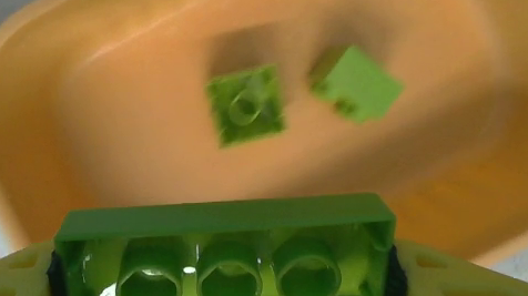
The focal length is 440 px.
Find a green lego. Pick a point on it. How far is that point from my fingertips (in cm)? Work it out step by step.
Where the fingertips would meet: pixel (228, 266), depth ≈ 9.3 cm
Green lego: pixel (347, 79), depth ≈ 19.0 cm
Forward = object depth - fingertip depth = 19.0 - 9.3 = 9.7 cm
Right of the fingertips ≈ 5.3 cm
Down from the fingertips ≈ -4.6 cm
Distance = √(forward² + right² + down²) = √(9.7² + 5.3² + (-4.6)²) = 12.0 cm
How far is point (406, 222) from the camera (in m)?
0.205
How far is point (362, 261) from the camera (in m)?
0.090
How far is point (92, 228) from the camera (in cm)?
8.1
